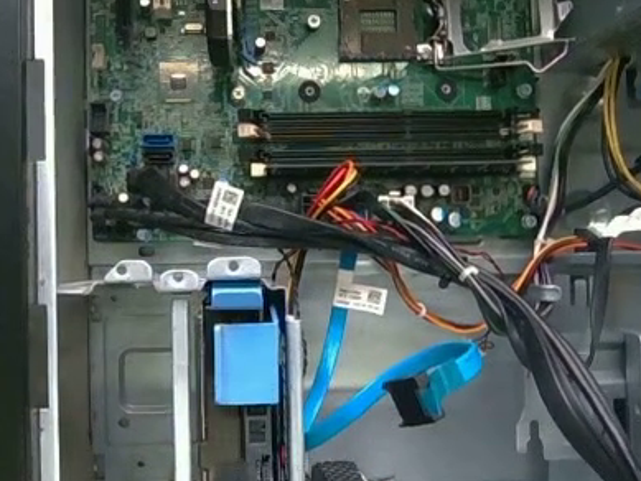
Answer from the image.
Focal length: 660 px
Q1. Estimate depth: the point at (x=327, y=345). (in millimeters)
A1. around 315 mm

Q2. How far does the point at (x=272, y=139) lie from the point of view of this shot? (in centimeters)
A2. around 34.5 cm

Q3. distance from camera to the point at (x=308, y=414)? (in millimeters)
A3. around 291 mm

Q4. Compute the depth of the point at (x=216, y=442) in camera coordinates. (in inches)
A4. around 8.4 in

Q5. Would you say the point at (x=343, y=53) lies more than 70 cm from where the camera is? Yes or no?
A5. no

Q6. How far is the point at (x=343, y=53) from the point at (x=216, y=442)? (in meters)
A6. around 0.228 m

